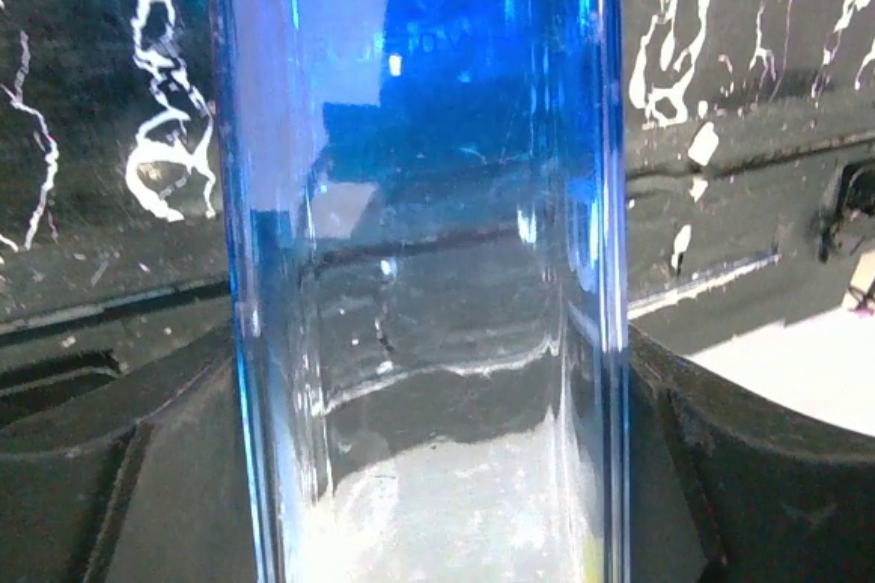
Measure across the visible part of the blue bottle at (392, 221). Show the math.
Physical size ≈ 5.6 cm
Opposite edges: (230, 226), (621, 215)
Apparent size = sqrt((621 - 230)^2 + (226 - 215)^2) = 391 px
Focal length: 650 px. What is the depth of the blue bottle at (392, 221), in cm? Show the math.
Distance from the camera = focal length * physical size / apparent size = 650 * 5.6 / 391 = 9.3 cm
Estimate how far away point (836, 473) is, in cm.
4.8
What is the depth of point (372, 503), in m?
0.098
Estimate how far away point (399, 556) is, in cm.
10.0
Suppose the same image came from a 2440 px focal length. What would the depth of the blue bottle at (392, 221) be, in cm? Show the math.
Distance from the camera = focal length * physical size / apparent size = 2440 * 5.6 / 391 = 34.9 cm
